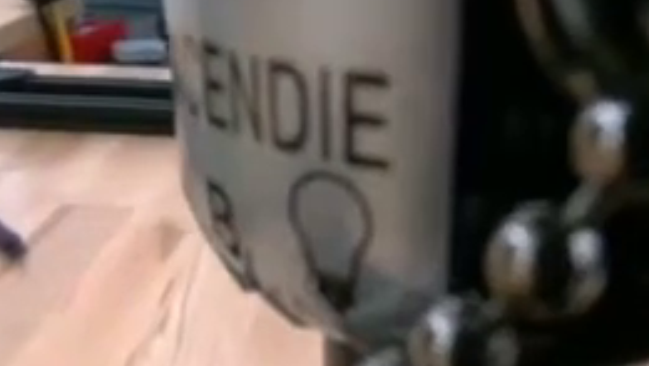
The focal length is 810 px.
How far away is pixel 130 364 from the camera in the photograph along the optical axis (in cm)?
29.0

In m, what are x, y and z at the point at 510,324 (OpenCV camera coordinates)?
(0.011, 0.009, 0.048)

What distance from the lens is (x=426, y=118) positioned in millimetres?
47

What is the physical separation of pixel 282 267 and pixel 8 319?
11.53 inches

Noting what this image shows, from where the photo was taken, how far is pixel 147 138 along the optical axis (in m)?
0.505

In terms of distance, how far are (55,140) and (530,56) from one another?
491 millimetres

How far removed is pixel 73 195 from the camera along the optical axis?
1.403 ft

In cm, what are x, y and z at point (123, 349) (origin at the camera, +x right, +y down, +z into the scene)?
(-7.6, 6.3, 29.8)

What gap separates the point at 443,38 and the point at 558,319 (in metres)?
0.018

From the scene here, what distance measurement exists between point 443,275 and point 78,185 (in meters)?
0.413

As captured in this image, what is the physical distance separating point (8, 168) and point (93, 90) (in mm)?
115

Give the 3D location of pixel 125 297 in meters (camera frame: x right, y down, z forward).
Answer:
(-0.083, 0.048, 0.333)

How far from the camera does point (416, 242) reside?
0.161ft

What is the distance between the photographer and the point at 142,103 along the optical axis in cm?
53.1

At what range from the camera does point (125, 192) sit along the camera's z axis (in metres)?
0.429

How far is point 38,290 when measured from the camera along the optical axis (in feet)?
1.109

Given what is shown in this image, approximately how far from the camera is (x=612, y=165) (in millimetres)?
45
